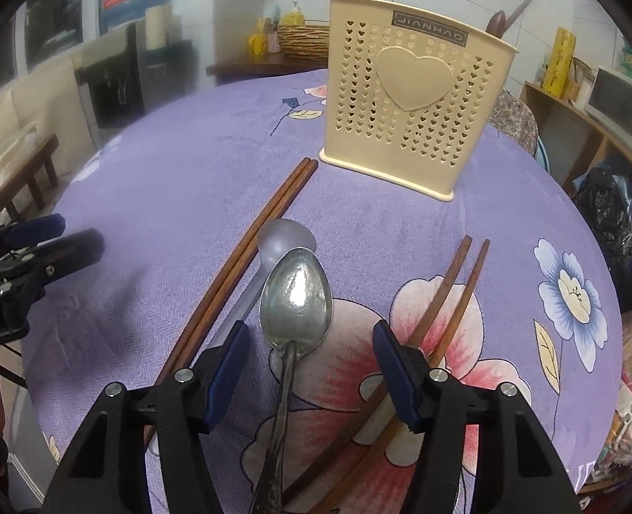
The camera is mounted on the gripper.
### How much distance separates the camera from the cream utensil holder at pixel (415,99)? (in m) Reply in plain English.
The distance from the camera to the cream utensil holder at pixel (415,99) is 0.153 metres.

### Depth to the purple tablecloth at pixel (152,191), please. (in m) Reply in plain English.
The purple tablecloth at pixel (152,191) appears at a camera distance of 0.186 metres.

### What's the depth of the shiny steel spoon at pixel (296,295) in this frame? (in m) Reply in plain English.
Relative to the camera, the shiny steel spoon at pixel (296,295) sits at a depth of 0.120 metres.

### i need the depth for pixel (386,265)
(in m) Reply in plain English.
Pixel (386,265) lies at roughly 0.157 metres from the camera.

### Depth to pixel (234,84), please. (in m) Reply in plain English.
Measured from the camera, pixel (234,84) is 0.406 metres away.

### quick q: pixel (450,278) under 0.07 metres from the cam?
No.

